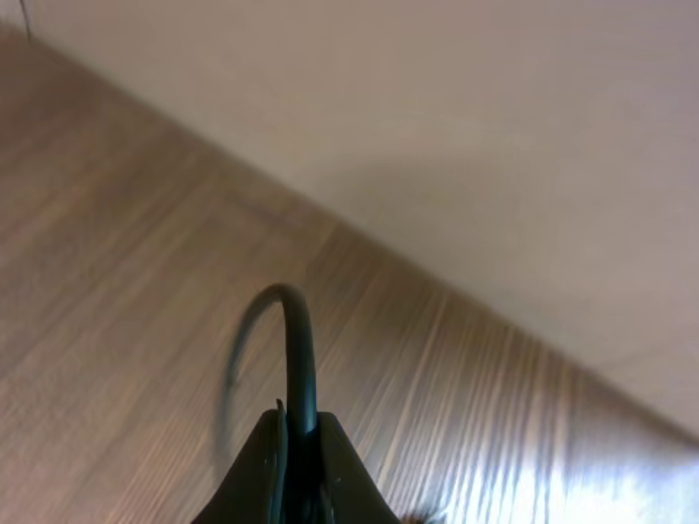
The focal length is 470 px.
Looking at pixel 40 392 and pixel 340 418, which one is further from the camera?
pixel 340 418

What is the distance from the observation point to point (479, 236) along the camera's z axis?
371 millimetres

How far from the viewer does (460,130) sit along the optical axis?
1.021 ft

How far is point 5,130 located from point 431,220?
35.9 cm

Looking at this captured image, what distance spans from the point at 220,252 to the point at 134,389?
127 mm

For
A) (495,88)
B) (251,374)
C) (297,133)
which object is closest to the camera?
(495,88)

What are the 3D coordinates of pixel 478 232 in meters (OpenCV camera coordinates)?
(0.096, -0.023, 0.369)

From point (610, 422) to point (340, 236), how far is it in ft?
0.95

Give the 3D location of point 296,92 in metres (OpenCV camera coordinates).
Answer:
(-0.039, -0.122, 0.338)

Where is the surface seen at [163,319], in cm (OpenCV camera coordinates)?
(-13.8, 4.3, 33.8)

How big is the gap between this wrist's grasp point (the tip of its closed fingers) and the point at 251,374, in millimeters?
260

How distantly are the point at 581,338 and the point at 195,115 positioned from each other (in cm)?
37.6

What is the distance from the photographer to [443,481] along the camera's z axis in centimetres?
35.6

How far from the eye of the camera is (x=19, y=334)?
0.30 meters

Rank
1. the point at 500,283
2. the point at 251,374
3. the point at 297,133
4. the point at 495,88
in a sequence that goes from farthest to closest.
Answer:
the point at 500,283 → the point at 297,133 → the point at 251,374 → the point at 495,88

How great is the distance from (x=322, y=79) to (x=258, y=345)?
7.80 inches

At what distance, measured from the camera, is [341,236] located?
433mm

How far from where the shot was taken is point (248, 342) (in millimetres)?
353

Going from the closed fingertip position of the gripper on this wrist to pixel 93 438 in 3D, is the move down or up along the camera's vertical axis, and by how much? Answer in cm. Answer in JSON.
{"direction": "down", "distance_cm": 7.8}

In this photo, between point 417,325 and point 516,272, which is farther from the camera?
point 417,325

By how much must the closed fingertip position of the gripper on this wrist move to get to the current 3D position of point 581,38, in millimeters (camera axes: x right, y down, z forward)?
(126, -148, 155)

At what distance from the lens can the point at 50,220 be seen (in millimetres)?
341

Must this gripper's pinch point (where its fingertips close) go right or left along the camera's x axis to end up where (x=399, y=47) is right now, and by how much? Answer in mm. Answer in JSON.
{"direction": "right", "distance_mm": 39}

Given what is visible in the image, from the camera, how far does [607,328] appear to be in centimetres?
38.8

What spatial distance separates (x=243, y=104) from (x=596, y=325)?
1.077ft

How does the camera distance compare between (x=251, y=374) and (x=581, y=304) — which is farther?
(x=581, y=304)

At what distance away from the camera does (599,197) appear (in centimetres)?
31.0
